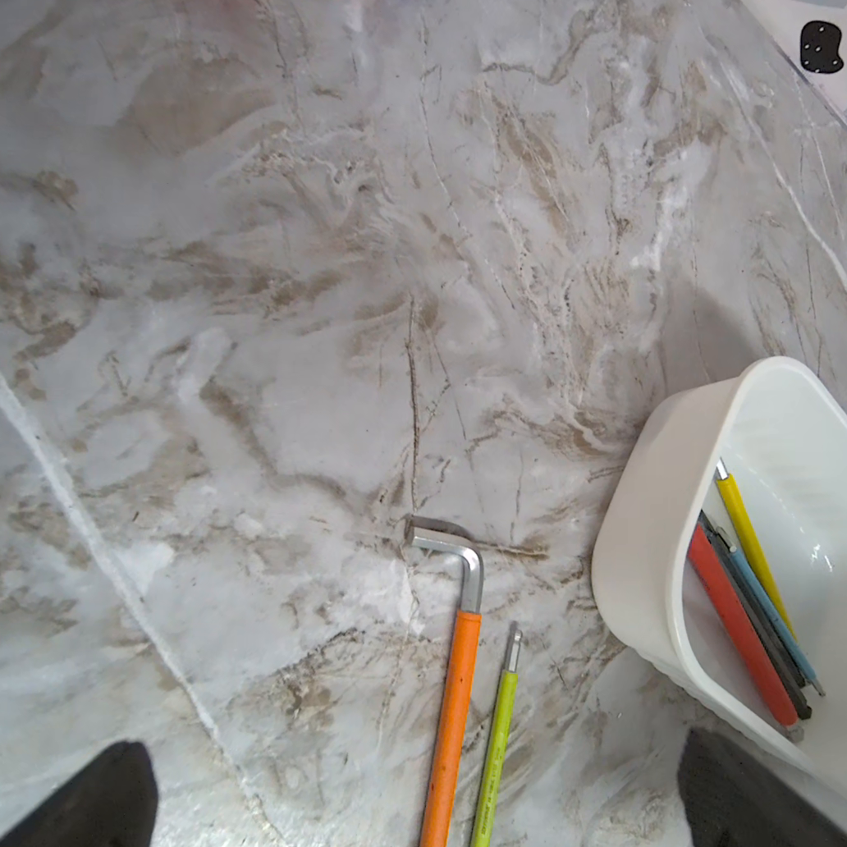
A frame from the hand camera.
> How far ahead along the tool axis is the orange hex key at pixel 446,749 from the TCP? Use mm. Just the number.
101
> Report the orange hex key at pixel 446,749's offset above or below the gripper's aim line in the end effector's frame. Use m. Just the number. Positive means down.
0.133
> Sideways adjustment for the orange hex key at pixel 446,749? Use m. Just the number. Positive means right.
0.013
